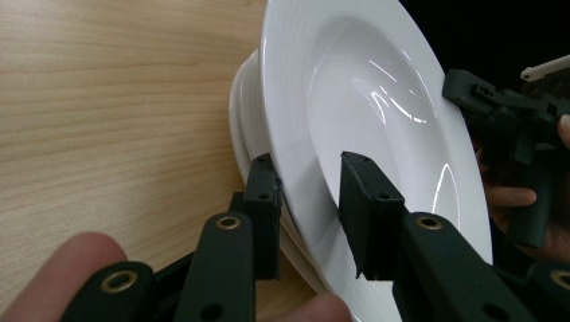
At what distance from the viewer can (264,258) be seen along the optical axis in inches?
3.02

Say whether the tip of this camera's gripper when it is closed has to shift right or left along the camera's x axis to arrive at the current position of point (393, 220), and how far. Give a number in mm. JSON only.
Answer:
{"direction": "right", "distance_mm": 18}

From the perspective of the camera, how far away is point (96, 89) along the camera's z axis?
148 millimetres

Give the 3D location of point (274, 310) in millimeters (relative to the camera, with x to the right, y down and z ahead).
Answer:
(-5, 73, 142)

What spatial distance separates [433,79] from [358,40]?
0.250 ft

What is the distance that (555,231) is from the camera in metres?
0.241

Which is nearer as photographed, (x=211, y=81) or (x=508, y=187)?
(x=211, y=81)

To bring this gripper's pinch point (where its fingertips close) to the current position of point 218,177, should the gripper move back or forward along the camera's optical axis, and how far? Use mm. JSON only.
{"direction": "forward", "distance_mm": 51}

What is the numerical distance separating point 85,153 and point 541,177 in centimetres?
31.3

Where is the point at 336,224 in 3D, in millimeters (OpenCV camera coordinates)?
(17, 22, 99)

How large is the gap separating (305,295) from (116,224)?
10.0cm

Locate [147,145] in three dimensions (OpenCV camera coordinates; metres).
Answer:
(-0.070, -0.008, 0.149)

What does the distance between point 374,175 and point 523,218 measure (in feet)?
0.733

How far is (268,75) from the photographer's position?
0.301 ft

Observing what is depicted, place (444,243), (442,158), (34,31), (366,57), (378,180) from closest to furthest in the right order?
(444,243) < (378,180) < (34,31) < (366,57) < (442,158)

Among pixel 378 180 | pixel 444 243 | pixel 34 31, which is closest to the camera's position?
pixel 444 243

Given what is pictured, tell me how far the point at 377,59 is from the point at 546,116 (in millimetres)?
132

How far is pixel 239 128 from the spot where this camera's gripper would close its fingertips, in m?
0.038

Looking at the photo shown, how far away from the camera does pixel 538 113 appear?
0.686 ft

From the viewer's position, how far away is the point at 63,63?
145 mm

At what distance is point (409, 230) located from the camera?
0.066 m

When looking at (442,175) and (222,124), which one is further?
(442,175)

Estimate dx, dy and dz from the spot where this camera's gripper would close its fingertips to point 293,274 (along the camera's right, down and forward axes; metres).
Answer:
(-0.005, 0.055, 0.046)

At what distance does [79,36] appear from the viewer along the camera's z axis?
0.159 meters

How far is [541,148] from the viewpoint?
0.774 feet

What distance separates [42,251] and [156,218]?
4.1 cm

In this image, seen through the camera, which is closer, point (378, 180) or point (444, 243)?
point (444, 243)
